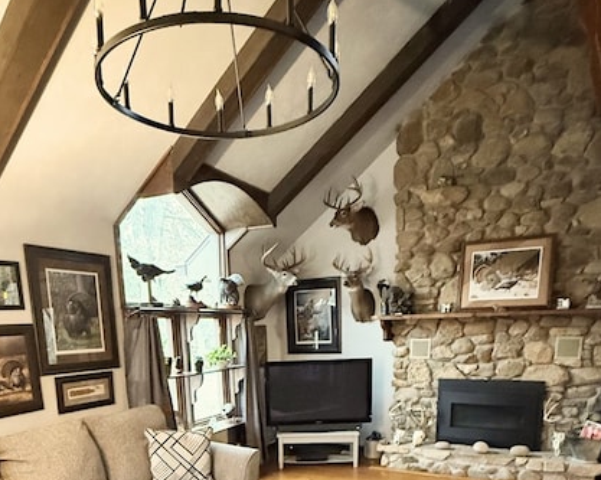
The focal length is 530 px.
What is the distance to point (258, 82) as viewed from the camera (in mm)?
3635

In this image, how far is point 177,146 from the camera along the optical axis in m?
3.89

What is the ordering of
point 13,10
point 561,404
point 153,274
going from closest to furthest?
point 13,10 → point 153,274 → point 561,404

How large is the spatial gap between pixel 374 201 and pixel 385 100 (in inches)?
53.7

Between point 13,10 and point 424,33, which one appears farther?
point 424,33

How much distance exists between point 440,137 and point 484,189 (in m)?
0.69

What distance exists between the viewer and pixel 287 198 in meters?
5.26

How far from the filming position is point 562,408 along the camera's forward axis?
5090 millimetres

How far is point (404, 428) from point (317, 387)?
96 centimetres

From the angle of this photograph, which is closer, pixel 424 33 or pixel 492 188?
pixel 424 33

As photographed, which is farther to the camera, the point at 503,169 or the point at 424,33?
the point at 503,169

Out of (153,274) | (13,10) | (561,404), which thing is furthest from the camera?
(561,404)

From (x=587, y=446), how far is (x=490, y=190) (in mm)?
2363

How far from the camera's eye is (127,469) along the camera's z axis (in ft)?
11.5

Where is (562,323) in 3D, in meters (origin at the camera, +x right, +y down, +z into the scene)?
(2.40, 0.75, 5.14)

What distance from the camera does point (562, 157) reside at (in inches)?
202

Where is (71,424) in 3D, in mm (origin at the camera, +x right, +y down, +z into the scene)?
(-1451, 1155, 3415)

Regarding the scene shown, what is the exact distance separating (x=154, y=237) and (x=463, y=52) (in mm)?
3568

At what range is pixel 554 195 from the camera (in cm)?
515

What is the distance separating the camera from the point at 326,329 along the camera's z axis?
6148 mm

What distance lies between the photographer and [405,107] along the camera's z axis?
18.1 ft

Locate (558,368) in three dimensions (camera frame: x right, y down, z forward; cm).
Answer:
(234, 115, 513)

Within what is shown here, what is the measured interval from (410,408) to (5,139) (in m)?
4.54
